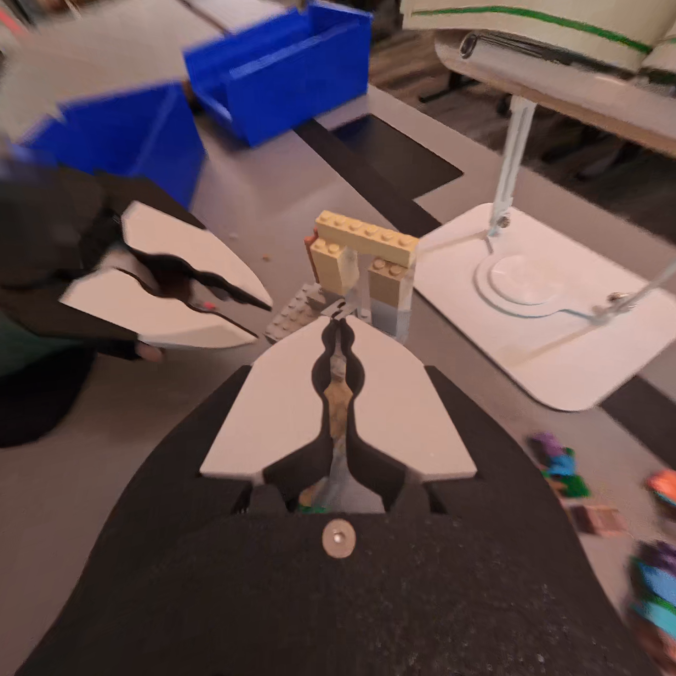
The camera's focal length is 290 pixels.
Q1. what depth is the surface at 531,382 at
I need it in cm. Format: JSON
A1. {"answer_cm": 23.6}

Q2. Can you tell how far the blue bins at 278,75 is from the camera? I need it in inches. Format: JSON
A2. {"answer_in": 17.8}

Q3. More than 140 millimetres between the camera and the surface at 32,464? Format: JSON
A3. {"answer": true}

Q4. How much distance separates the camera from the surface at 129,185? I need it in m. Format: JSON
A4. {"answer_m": 0.162}

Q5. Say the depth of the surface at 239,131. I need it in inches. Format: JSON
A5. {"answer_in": 19.0}

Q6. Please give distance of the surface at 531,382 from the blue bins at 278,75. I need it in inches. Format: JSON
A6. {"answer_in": 22.2}

